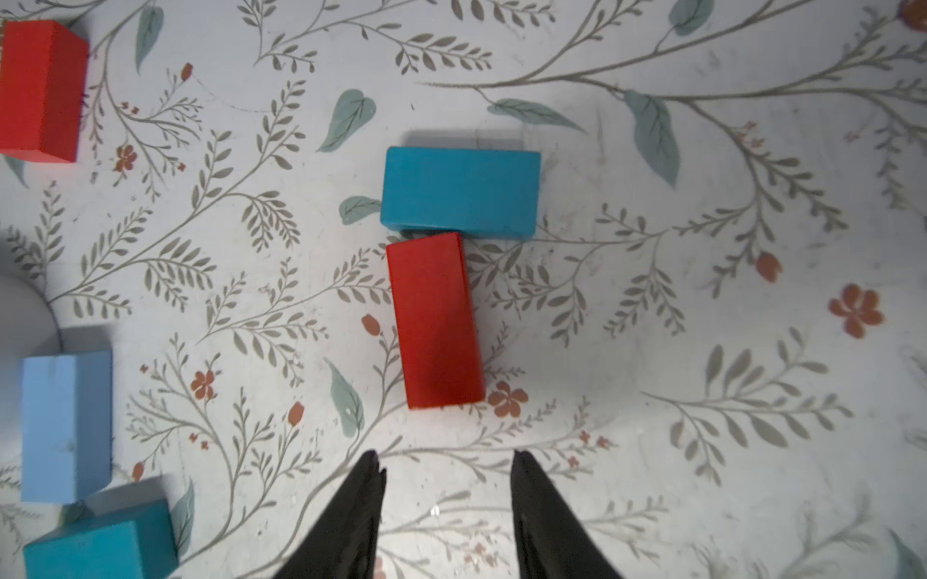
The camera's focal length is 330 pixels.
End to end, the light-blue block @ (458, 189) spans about 2.3 in.
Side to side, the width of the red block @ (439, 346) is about 1.2 in.
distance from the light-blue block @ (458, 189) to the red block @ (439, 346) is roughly 2.2 in
